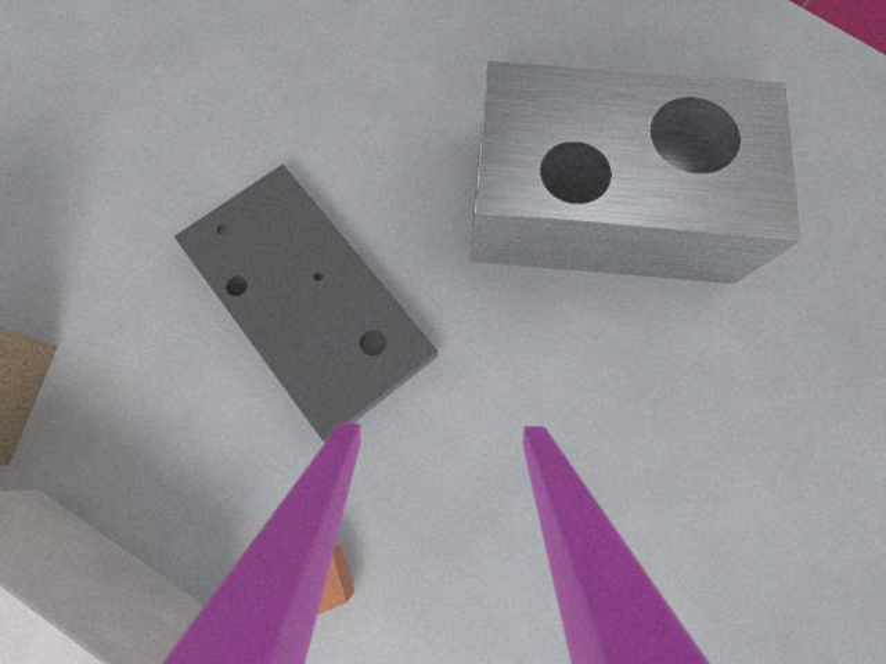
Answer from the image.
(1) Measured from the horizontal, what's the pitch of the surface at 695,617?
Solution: 0 degrees.
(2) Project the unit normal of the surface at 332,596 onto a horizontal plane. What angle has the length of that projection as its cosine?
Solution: 90 degrees.
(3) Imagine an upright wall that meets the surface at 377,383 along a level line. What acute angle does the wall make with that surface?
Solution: 90 degrees.
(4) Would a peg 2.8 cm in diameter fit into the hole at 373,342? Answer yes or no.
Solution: No.
